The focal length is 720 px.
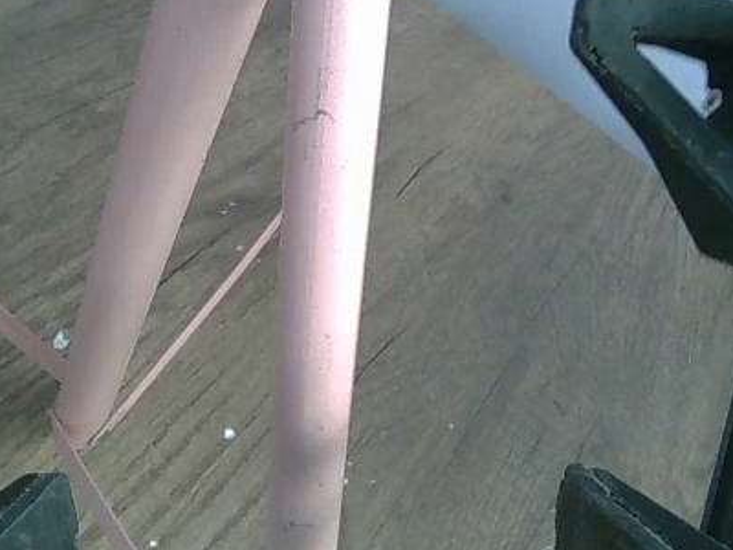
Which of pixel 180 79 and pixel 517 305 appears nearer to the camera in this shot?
pixel 180 79

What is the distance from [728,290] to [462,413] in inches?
11.27

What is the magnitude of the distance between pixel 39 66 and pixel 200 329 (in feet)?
0.61

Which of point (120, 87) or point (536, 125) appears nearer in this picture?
point (120, 87)

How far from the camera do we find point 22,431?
283 millimetres

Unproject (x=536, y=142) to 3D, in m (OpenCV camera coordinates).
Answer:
(0.130, -0.103, 0.563)

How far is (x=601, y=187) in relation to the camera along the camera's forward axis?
22.20 inches

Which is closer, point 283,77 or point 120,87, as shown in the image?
point 120,87

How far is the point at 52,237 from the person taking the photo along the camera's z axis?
337mm

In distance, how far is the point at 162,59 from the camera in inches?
5.44

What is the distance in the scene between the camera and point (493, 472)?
1.221 feet

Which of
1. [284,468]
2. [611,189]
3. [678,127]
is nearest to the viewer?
[284,468]

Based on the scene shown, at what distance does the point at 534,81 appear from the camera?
0.62m

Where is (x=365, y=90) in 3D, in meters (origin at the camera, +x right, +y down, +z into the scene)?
(0.000, -0.025, 0.098)

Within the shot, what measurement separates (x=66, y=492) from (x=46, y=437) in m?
0.22

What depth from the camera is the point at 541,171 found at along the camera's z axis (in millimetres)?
543

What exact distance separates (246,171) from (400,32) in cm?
22.7

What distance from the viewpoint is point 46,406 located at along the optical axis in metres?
0.29

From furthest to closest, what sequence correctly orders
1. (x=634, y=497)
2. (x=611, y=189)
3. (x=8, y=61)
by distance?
(x=611, y=189) → (x=8, y=61) → (x=634, y=497)

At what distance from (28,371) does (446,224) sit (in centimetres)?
26.7

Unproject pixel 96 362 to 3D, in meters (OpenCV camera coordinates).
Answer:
(-0.086, 0.028, 0.223)

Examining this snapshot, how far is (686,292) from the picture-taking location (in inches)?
21.01

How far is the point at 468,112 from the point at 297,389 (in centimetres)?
46.4
